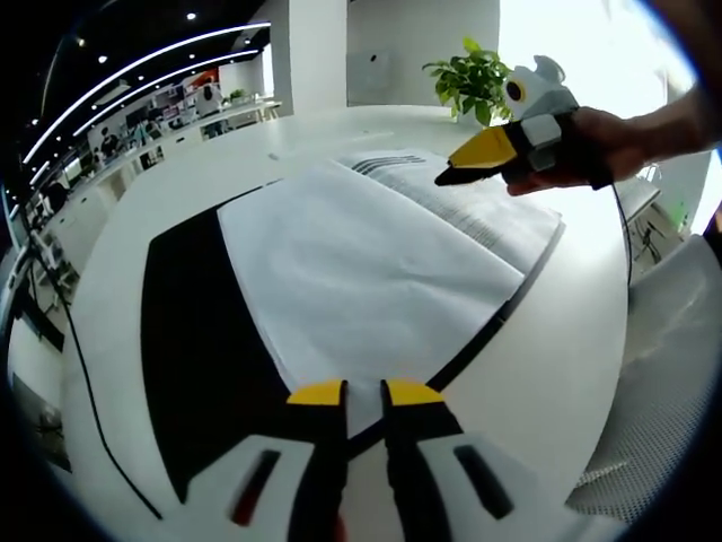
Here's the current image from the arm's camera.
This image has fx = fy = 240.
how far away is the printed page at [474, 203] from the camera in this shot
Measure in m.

About 0.247 m

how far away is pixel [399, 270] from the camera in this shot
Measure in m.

About 0.177 m

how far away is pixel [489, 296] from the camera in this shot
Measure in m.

About 0.158 m

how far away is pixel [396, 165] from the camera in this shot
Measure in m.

About 0.317 m

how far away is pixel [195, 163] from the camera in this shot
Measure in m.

About 0.455 m

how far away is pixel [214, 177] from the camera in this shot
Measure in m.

About 0.350 m

